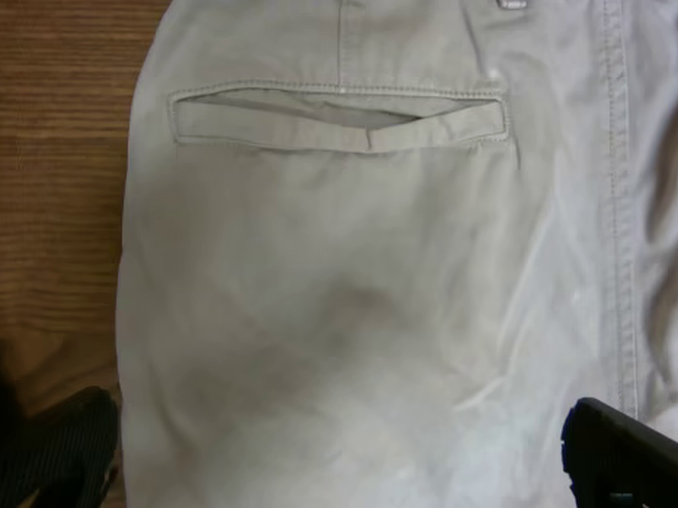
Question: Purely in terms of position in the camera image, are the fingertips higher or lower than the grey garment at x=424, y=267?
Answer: lower

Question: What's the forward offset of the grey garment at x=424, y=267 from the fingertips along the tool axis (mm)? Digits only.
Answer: 137

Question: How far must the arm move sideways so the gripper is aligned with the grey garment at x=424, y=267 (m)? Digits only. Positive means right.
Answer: +0.040

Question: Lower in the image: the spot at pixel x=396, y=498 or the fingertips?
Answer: the spot at pixel x=396, y=498

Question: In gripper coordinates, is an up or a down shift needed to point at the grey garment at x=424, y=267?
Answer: down

